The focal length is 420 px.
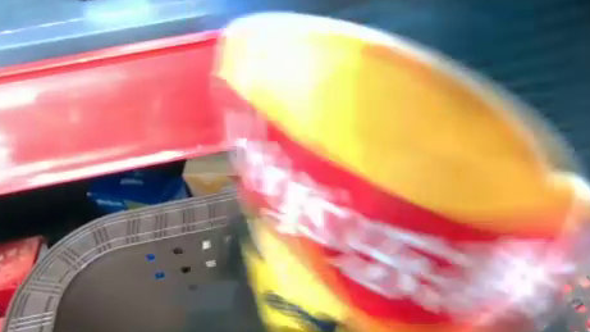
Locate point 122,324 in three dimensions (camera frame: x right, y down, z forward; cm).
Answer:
(-6.8, 6.2, 16.9)

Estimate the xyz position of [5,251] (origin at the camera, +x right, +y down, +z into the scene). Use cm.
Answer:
(-30.2, 9.0, 45.8)

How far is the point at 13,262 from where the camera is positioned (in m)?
0.449

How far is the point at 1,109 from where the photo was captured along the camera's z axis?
0.140 m

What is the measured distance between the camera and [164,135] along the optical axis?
152 mm

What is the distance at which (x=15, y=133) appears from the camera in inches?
5.73

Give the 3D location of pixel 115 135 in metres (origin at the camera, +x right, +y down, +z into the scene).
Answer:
(-0.062, -0.011, 0.150)

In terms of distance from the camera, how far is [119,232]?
6.68 inches

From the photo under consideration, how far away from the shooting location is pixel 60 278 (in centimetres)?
15.5

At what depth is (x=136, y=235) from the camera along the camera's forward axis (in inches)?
6.71

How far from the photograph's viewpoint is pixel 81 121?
14.6 cm

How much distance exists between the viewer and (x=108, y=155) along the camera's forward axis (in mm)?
154
